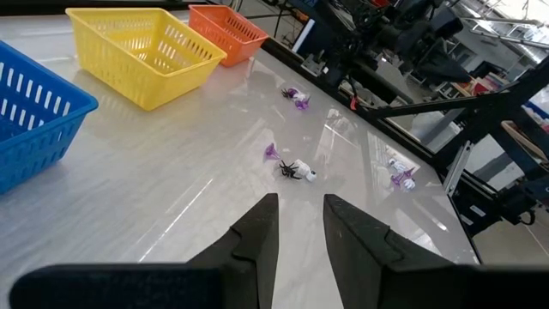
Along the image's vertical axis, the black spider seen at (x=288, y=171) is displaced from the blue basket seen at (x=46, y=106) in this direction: down.
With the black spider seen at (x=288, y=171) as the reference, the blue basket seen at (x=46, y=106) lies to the left in the picture.
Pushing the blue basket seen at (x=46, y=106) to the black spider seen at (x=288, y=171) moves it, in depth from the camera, farther
